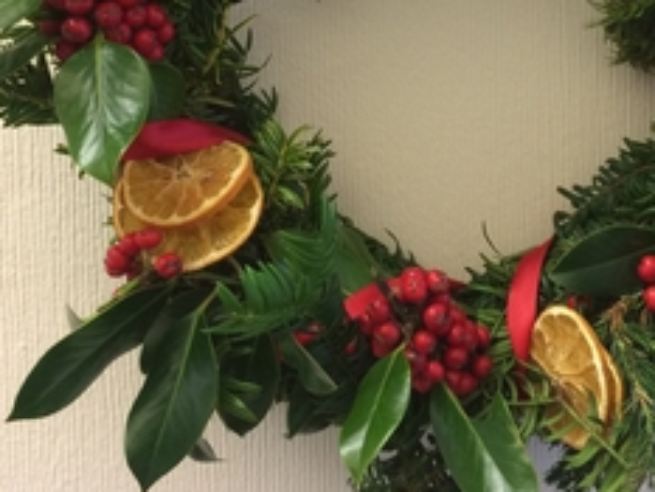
Q1. I'm curious how long the dried orange slice at (200, 231) is.
A1. 5.6 cm

Q2. Whats the length of the dried citrus slice at (574, 375)
A2. 5.6 cm

Q3. How far does the camera sit from the dried orange slice at (200, 231)?
A3. 56.3 cm

Q4. Where along the depth axis is the dried citrus slice at (574, 375), counting from the camera?
A4. 57.0 cm

